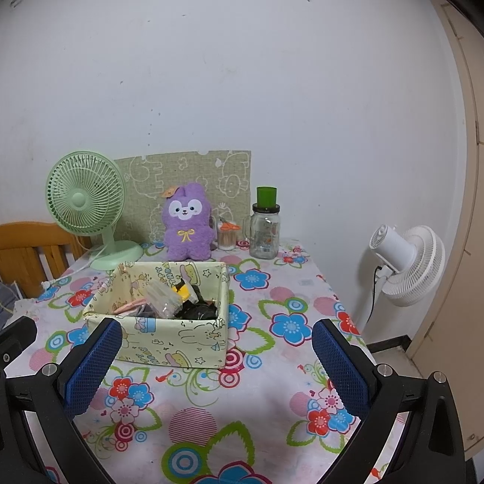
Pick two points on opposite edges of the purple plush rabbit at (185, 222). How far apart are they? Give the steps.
Physical span ≈ 12.2 cm
Edge pixels: (164, 224), (208, 220)
Span in pixels = √((208 - 164)² + (224 - 220)²) = 44 px
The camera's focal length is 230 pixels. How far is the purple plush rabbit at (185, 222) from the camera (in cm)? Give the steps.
Depth = focal length × physical span / span in pixels = 230 × 12.2 / 44 = 63.8 cm
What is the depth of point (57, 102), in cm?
51.8
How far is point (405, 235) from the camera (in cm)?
60.4
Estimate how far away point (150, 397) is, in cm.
25.9
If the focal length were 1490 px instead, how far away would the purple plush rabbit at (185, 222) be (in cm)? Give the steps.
Depth = focal length × physical span / span in pixels = 1490 × 12.2 / 44 = 413.1 cm
